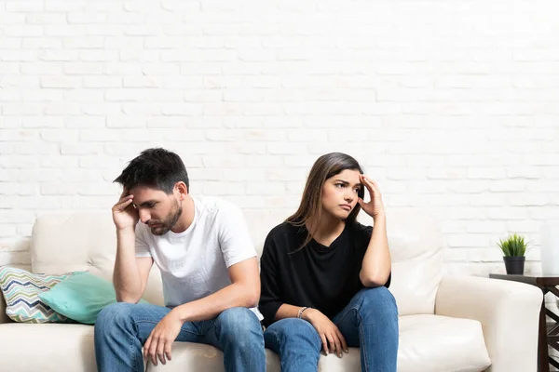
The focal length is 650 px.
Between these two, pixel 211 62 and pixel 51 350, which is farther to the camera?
pixel 211 62

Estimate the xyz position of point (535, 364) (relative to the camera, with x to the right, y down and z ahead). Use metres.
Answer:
(0.89, 0.62, 2.28)

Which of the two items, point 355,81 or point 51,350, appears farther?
point 355,81

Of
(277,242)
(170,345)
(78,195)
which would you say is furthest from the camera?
(78,195)

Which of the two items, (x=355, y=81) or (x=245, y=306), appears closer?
(x=245, y=306)

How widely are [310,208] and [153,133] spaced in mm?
1101

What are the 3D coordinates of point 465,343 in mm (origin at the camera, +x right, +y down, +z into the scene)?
(624, 530, 2197)

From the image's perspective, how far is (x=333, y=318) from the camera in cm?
221

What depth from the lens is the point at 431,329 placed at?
224 centimetres

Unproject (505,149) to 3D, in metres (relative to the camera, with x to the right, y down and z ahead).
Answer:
(1.09, -0.18, 3.16)

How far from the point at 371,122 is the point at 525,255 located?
97 cm

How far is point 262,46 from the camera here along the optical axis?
3.15m

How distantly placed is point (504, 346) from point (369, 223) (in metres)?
0.79

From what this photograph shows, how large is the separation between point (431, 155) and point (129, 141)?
144 centimetres

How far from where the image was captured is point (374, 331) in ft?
6.49

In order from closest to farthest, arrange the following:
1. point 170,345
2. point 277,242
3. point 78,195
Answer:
point 170,345 < point 277,242 < point 78,195

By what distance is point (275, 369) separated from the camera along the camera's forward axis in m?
2.06

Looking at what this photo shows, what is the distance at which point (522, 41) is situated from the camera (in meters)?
3.19

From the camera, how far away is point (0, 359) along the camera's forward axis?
2111mm

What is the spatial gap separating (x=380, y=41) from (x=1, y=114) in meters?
1.85

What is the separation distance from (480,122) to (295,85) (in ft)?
2.98

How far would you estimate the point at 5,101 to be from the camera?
10.2 feet

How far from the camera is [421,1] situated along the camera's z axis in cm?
318
